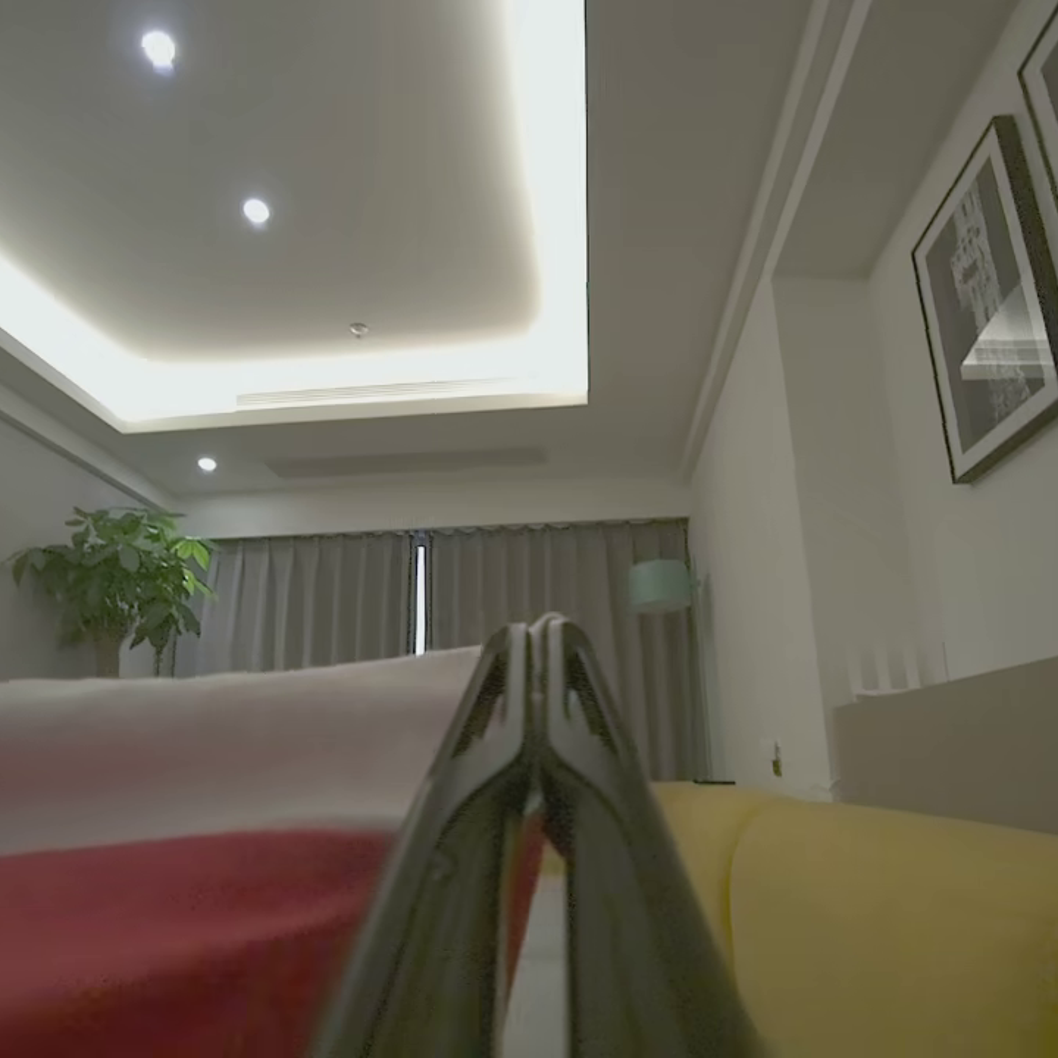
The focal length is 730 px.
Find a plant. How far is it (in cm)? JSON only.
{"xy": [121, 575], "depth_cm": 314.4}
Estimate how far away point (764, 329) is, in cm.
223.5
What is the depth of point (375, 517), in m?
4.076
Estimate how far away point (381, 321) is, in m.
2.911
